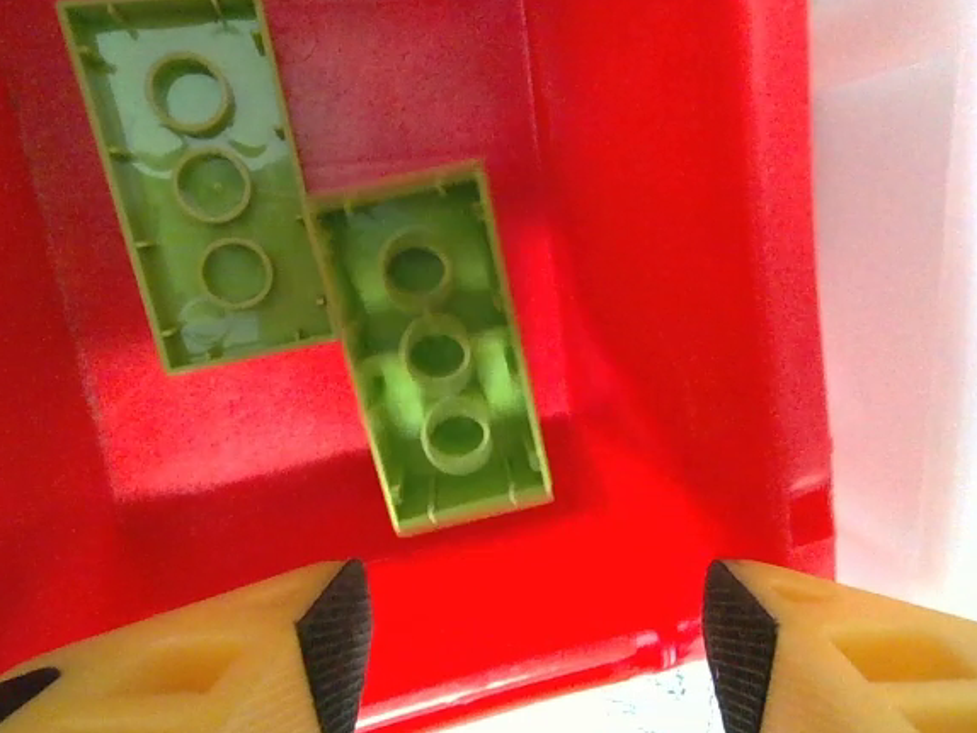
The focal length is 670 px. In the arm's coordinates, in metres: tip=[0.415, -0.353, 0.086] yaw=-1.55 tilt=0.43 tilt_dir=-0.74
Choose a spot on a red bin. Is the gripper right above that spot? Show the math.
Red bin: pixel (657, 281)
Spot straight below the gripper: (483, 505)
Error right in the image ≈ 0.024 m
Error up in the image ≈ 0.043 m
Image right, in the arm's axes = (cos(yaw), sin(yaw)) = (cos(-1.55), sin(-1.55)) = (0.021, -1.000)
Image up, in the arm's axes = (-sin(yaw), cos(yaw)) = (1.000, 0.021)
Move = error right · image right + error up · image up = 0.024 · (0.021, -1.000) + 0.043 · (1.000, 0.021) = (0.044, -0.023) m
Target = tip + move = (0.415, -0.353) + (0.044, -0.023) = (0.459, -0.376) m
Length of the move = √(0.044² + (-0.023)²) = 0.050 m
Lined up (within 0.02 m)? 0.050 ≥ 0.02, so no
